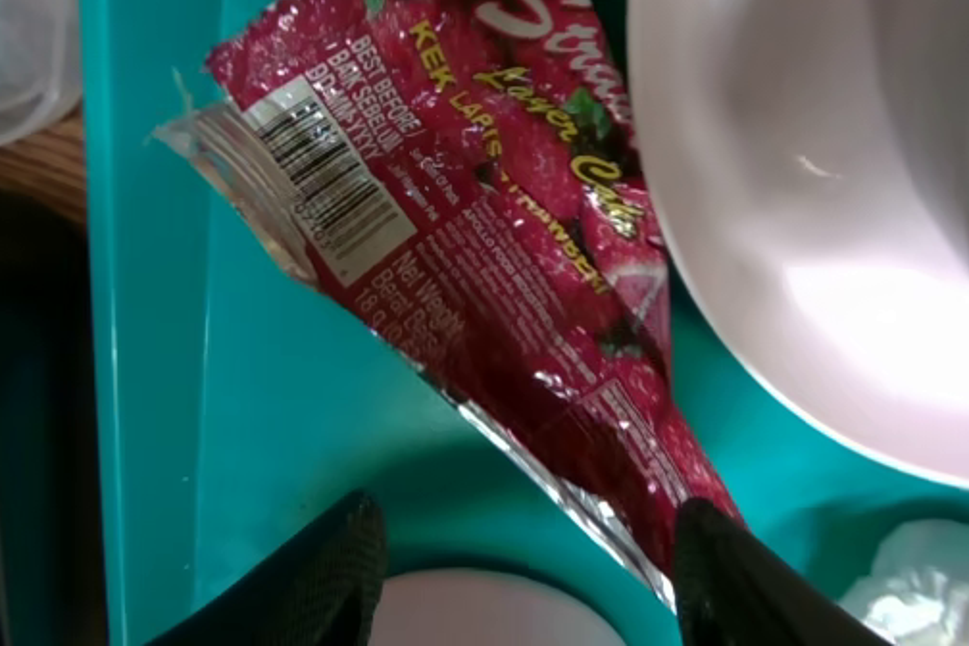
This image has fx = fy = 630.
> Tapping the large white plate at (804, 50) on its right edge sends it which way, away from the centre or toward the centre of the image?
toward the centre
> The large white plate at (804, 50) would fall on which page of a book spread, right or left, if the image is printed mirrored?
left
